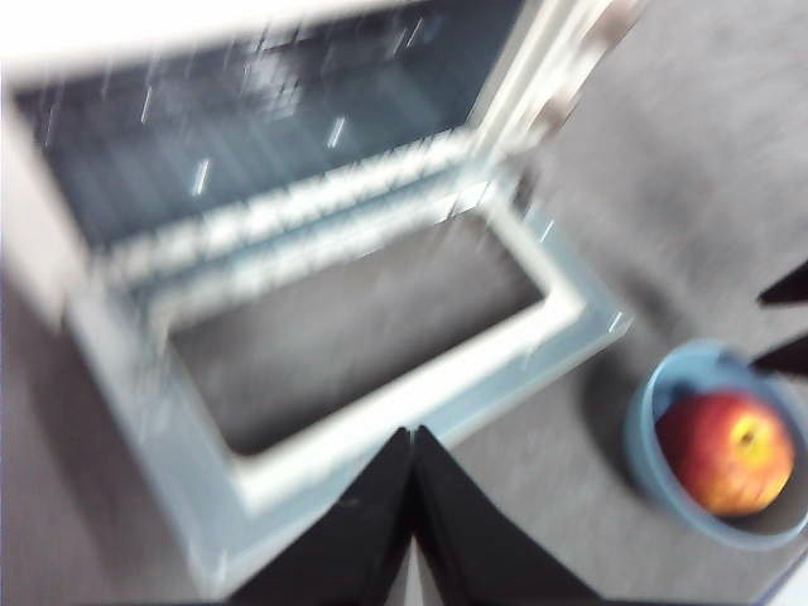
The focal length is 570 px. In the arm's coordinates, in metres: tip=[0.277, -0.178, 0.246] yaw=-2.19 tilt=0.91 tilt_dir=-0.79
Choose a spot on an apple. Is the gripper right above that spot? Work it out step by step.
Apple: pixel (725, 441)
Spot straight below the gripper: (327, 566)
Error right in the picture ≈ 0.220 m
Error up in the picture ≈ 0.065 m
Picture right, in the arm's axes = (cos(yaw), sin(yaw)) = (cos(-2.19), sin(-2.19)) = (-0.580, -0.814)
Picture up, in the arm's axes = (-sin(yaw), cos(yaw)) = (0.814, -0.580)
Move = error right · picture right + error up · picture up = 0.220 · (-0.580, -0.814) + 0.065 · (0.814, -0.580) = (-0.075, -0.217) m
New position = tip + move = (0.277, -0.178) + (-0.075, -0.217) = (0.202, -0.395) m
Length of the move = √((-0.075)² + (-0.217)²) = 0.230 m
Lined up (within 0.02 m)? 0.230 ≥ 0.02, so no
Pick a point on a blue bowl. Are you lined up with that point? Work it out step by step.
Blue bowl: pixel (700, 366)
Spot straight below the gripper: (327, 566)
Error right in the picture ≈ 0.234 m
Error up in the picture ≈ 0.121 m
Picture right, in the arm's axes = (cos(yaw), sin(yaw)) = (cos(-2.19), sin(-2.19)) = (-0.580, -0.814)
Picture up, in the arm's axes = (-sin(yaw), cos(yaw)) = (0.814, -0.580)
Move = error right · picture right + error up · picture up = 0.234 · (-0.580, -0.814) + 0.121 · (0.814, -0.580) = (-0.037, -0.261) m
New position = tip + move = (0.277, -0.178) + (-0.037, -0.261) = (0.240, -0.439) m
Length of the move = √((-0.037)² + (-0.261)²) = 0.264 m
Lined up (within 0.02 m)? 0.264 ≥ 0.02, so no
